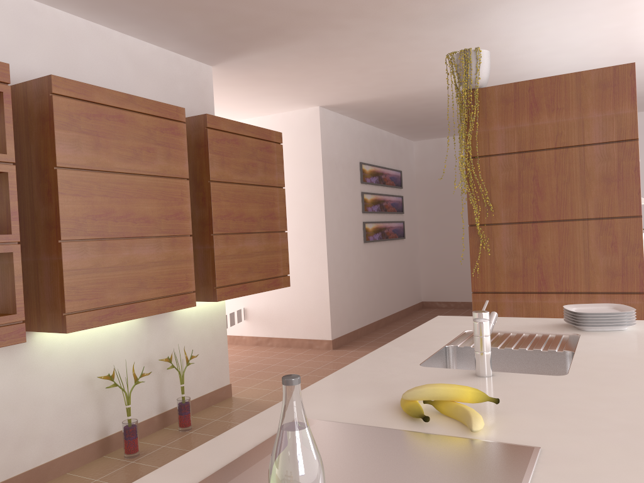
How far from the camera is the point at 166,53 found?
376 cm

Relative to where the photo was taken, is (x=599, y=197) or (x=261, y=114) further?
(x=261, y=114)

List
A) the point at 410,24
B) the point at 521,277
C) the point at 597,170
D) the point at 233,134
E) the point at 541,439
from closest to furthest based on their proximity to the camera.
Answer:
the point at 541,439
the point at 597,170
the point at 521,277
the point at 410,24
the point at 233,134

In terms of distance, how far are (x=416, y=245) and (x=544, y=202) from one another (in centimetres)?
511

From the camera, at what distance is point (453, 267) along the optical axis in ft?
26.7

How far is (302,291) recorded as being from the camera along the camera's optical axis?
5868 mm

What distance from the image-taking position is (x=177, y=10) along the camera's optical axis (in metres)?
3.14

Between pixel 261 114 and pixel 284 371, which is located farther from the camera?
pixel 261 114

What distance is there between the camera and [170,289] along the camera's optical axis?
3193 mm

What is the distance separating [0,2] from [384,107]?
387cm

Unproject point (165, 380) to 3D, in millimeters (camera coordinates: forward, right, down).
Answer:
(3635, -1023, 904)

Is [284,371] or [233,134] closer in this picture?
[233,134]

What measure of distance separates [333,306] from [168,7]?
3475 mm

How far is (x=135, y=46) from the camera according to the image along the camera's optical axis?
352 centimetres

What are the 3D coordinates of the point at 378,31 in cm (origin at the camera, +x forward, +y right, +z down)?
(363, 37, -137)

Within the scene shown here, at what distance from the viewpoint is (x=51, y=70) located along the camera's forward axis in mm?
2992

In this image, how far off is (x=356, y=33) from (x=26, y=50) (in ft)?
6.41

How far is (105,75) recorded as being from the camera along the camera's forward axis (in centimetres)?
331

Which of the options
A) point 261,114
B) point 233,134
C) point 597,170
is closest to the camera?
point 597,170

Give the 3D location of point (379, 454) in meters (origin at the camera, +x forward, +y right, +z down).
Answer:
(0.99, 0.10, 0.38)

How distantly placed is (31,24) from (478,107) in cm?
246

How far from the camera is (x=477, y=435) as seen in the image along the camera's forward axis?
1.07 meters

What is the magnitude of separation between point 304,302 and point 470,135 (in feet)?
10.0
